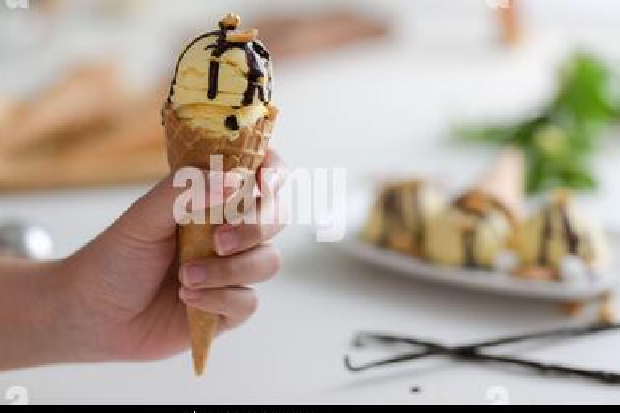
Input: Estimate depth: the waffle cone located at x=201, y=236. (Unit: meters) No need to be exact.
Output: roughly 0.90 meters
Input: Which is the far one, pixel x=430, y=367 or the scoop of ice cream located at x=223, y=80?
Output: pixel x=430, y=367
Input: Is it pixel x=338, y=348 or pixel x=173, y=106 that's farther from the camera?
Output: pixel x=338, y=348
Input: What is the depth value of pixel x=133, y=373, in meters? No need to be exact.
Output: roughly 1.02 meters
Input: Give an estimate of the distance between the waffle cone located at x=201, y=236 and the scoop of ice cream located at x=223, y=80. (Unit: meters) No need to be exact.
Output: roughly 0.09 meters
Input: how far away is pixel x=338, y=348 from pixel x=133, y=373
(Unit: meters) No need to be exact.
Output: roughly 0.13 meters
